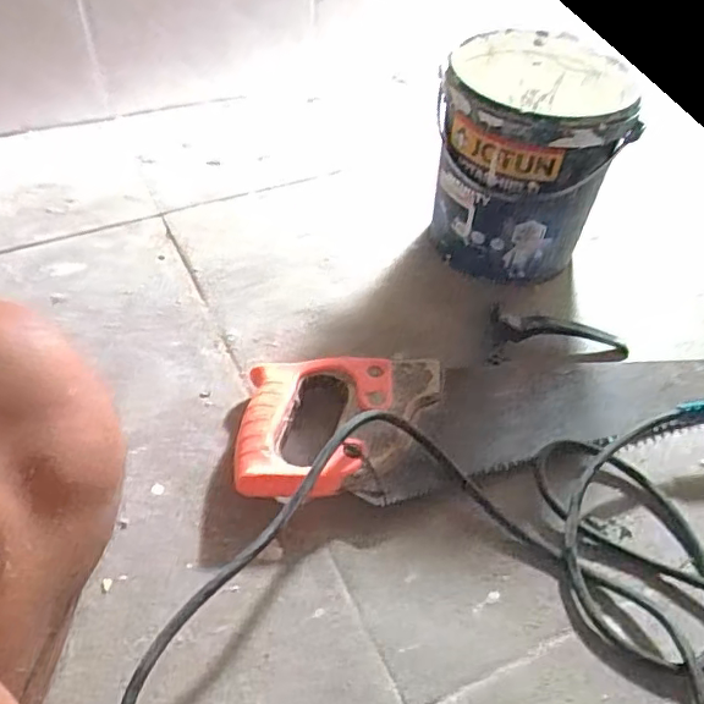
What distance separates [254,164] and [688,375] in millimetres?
479

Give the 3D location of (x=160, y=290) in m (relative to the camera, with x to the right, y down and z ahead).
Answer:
(-0.170, -0.055, 0.615)

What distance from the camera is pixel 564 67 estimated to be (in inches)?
25.62

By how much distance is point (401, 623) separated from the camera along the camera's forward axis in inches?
16.77

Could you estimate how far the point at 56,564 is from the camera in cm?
31.4

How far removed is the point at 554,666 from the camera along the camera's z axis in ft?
1.36

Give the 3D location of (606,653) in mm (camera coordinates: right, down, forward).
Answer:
(155, 183, 421)

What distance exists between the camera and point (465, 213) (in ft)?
2.00

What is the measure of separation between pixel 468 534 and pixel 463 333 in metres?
0.19

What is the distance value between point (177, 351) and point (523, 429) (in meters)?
0.28

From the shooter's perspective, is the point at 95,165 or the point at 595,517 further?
the point at 95,165

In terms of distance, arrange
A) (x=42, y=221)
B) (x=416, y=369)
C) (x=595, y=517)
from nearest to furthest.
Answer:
(x=595, y=517), (x=416, y=369), (x=42, y=221)

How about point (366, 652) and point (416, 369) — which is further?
point (416, 369)

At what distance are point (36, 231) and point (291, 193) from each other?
253 millimetres

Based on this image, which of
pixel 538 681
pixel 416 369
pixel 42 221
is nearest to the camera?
pixel 538 681

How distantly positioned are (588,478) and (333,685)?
224mm

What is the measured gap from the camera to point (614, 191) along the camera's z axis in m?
0.65

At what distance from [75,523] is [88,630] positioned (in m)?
0.13

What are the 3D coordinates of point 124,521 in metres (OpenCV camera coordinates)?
(-0.152, 0.113, 0.460)

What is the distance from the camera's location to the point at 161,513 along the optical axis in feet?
1.54

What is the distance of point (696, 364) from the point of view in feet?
1.89

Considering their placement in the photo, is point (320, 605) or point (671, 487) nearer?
point (320, 605)

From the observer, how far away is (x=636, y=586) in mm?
447
